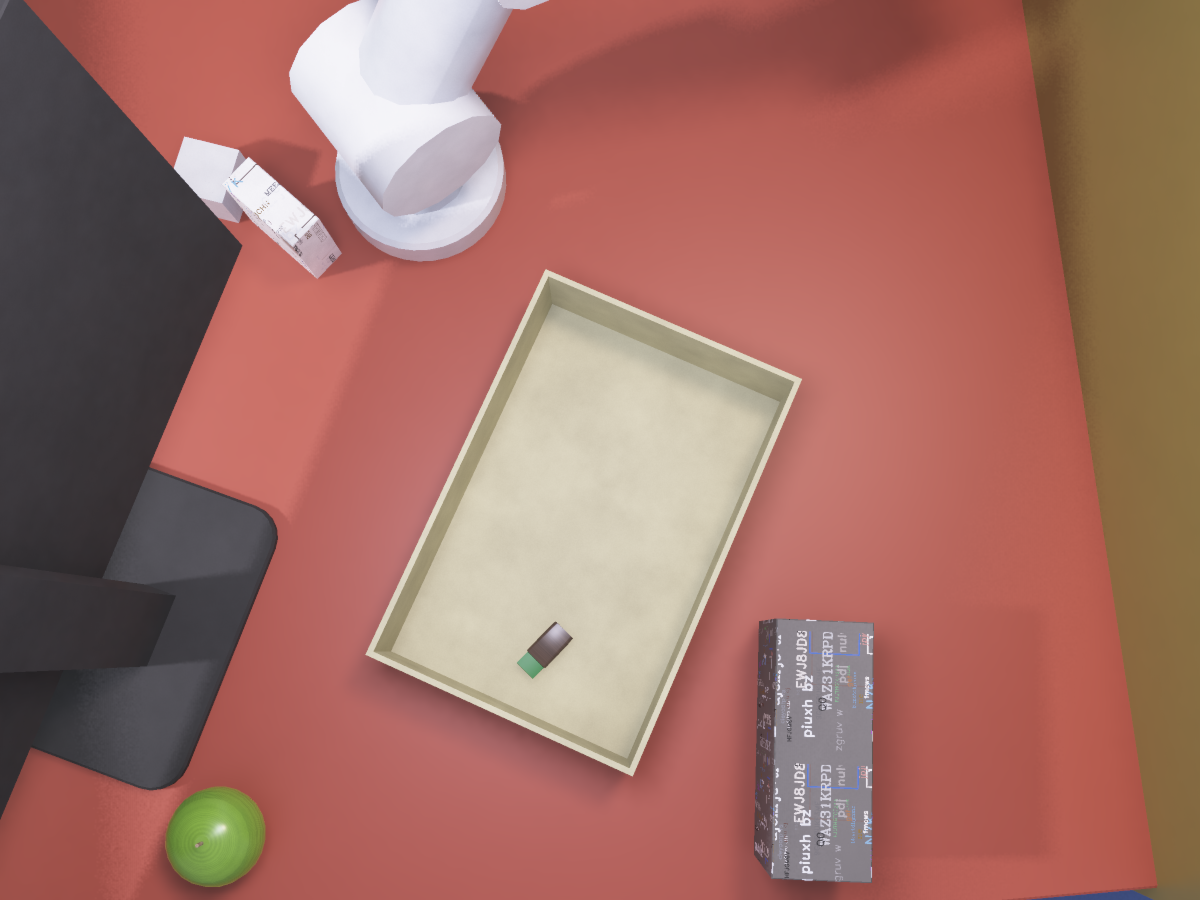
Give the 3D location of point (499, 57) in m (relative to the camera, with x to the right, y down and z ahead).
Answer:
(-0.081, -0.317, 0.986)

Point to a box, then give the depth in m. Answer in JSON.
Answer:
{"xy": [814, 750], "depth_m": 0.806}

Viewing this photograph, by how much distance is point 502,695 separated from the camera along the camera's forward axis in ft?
2.961

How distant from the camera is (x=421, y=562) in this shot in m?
0.872

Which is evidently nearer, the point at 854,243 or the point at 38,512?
the point at 38,512

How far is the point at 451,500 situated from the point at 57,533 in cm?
26.3

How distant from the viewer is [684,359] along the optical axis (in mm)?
939

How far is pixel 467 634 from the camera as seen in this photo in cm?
91.0

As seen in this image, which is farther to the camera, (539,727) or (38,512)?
(539,727)

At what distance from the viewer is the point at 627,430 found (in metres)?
0.934

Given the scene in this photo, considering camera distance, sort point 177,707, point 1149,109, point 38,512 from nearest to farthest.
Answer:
point 38,512 → point 1149,109 → point 177,707

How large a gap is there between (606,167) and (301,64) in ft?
0.868

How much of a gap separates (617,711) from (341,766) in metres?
0.207

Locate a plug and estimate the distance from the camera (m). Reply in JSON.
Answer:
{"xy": [544, 650], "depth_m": 0.900}

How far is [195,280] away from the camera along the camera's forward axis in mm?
815

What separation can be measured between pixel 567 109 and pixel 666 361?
0.728 feet

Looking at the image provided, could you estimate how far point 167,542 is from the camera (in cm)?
91.4

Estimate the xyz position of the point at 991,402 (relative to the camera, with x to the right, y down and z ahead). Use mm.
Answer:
(302, -37, 941)

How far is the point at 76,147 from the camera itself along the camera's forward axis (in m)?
0.622
